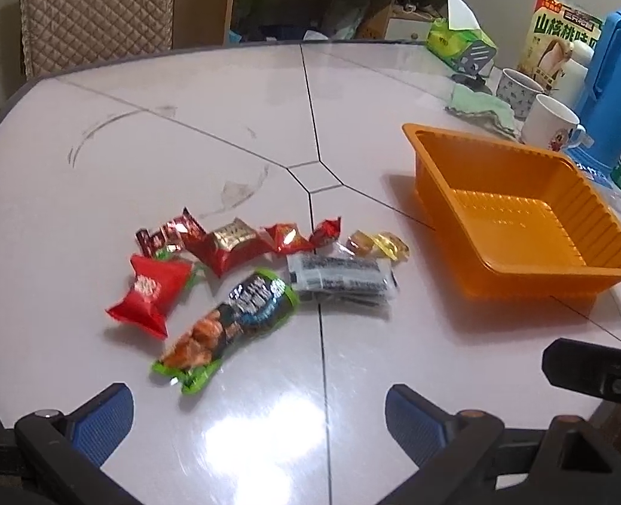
Determine the distance from the point at (416, 232) to the point at (235, 7). [metres] Roughly is fine. Tell me briefly.
About 1.32 meters, straight-line.

How far is the point at (449, 43) from where the picture was taken? [metres] Roughly is fine. Tell me briefly.
Roughly 0.85 meters.

Depth of the point at (311, 125) from the viewer? [metres] Roughly is fine. Answer in a sentence.
The camera is 0.55 meters from the point at (311, 125).

Find which of the point at (415, 178) and the point at (159, 80) lies farther from the camera. Tell me briefly.
The point at (159, 80), I'd say.

what is distance of the point at (158, 262) to the camera
[metres] Roughly is fine. Tell me briefly.
Close to 0.32 meters.

Which is the far one, the point at (235, 7) or the point at (416, 232)? Answer in a sentence.
The point at (235, 7) lies farther out.

Please compute the straight-line distance between the point at (311, 125) and the point at (158, 262). [metres] Roughly is fine. Tell me briefly.
About 0.31 meters.

